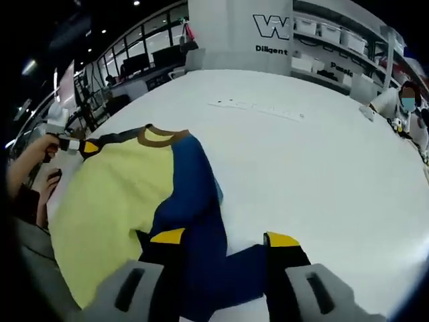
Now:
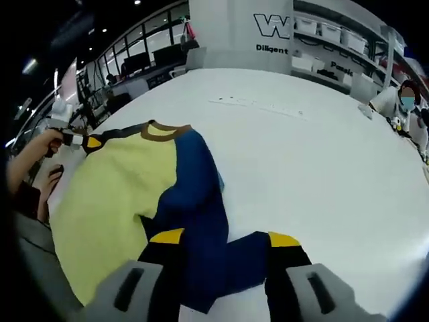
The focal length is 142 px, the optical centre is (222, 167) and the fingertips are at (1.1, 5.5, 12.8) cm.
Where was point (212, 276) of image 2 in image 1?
[210, 290]
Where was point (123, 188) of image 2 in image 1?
[119, 196]
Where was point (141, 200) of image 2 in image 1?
[137, 211]
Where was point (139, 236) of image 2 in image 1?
[134, 251]
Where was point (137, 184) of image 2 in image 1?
[133, 194]
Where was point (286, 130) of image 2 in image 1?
[287, 134]
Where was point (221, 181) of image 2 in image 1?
[219, 192]
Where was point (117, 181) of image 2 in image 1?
[114, 188]
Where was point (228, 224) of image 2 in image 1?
[227, 238]
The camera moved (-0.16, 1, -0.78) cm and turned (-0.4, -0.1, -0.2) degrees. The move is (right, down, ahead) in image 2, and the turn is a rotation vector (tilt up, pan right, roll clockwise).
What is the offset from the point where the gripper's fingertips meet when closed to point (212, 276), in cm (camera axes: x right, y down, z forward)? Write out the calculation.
Match in image 1: (210, 290)
Lens distortion: too large to triangulate
Depth ~ 10.1 cm
Right of the camera ~ -1.0 cm
Down from the camera ~ 9.8 cm
Offset = (right, down, depth) - fingertips = (-1.0, 9.8, 10.1) - (1.1, 5.5, 12.8) = (-2.1, 4.3, -2.7) cm
Would closing now pinch that exact spot? no
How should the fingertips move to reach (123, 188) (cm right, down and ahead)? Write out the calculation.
Match in image 1: (119, 196)
Lens distortion: too large to triangulate
Depth ~ 18.7 cm
Right of the camera ~ -16.2 cm
Down from the camera ~ 3.3 cm
Offset = (right, down, depth) - fingertips = (-16.2, 3.3, 18.7) - (1.1, 5.5, 12.8) = (-17.3, -2.2, 5.9) cm
Would closing now pinch that exact spot? no
